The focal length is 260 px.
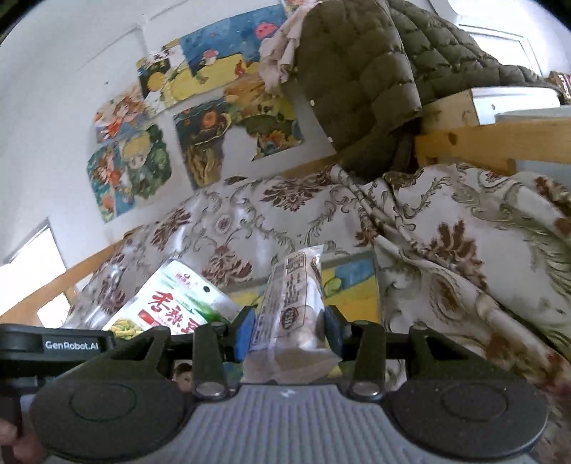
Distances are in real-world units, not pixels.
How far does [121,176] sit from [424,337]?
1.354 m

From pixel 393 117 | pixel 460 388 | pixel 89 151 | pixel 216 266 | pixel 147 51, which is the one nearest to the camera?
pixel 460 388

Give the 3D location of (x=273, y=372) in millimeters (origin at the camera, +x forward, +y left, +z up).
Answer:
(101, 7, -52)

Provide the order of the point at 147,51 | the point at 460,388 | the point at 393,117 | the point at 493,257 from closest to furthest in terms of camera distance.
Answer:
the point at 460,388
the point at 493,257
the point at 393,117
the point at 147,51

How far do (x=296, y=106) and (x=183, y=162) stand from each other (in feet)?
1.780

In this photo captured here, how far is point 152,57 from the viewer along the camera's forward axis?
894 mm

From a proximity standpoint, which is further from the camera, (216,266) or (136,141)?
(136,141)

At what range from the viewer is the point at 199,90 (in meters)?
0.961

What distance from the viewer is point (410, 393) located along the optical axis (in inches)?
1.97

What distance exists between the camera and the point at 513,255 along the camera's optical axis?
18.6 centimetres

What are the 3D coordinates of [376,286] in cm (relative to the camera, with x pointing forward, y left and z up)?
(35.6, -12.2, -5.6)

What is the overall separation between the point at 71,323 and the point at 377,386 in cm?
68.8

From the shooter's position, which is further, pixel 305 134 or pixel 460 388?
pixel 305 134

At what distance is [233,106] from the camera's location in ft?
3.263

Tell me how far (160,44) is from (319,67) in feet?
2.864

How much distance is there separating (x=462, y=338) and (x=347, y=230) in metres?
0.395

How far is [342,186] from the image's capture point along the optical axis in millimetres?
713

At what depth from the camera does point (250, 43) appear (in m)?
0.904

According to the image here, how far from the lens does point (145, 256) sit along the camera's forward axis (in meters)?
0.674

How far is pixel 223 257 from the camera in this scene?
605 millimetres

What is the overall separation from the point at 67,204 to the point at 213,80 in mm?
1048

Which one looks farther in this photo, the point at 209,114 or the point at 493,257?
the point at 209,114

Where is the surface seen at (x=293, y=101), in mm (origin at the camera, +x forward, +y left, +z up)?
(993, -16, 610)
